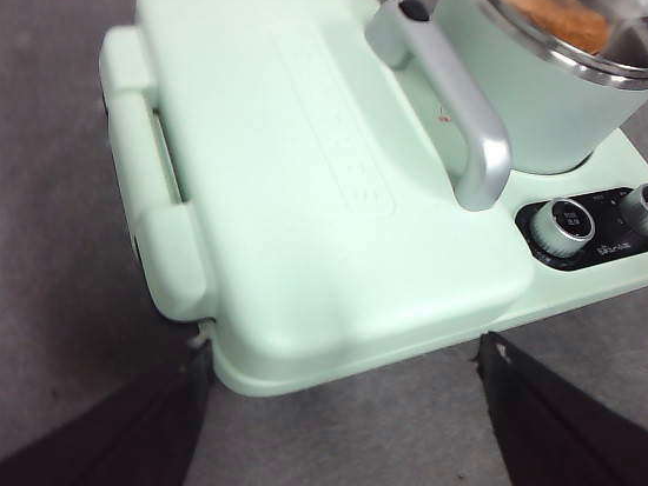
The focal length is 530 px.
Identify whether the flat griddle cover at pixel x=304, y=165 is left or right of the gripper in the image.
My answer: left.
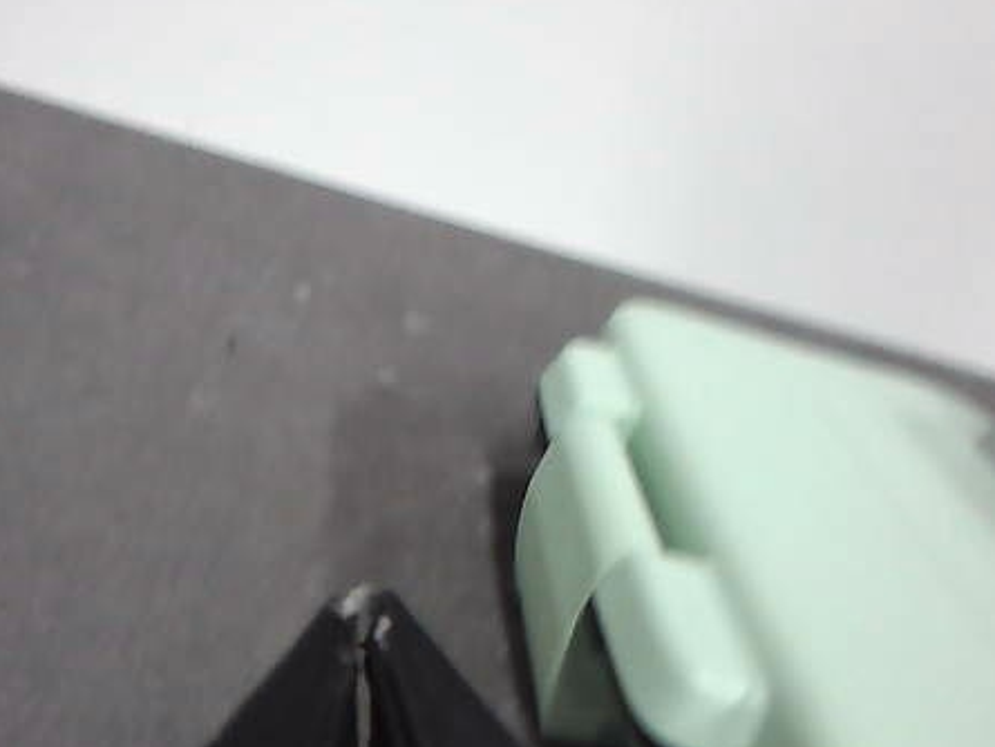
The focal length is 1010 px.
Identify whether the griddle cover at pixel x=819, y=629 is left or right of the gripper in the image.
My answer: right.
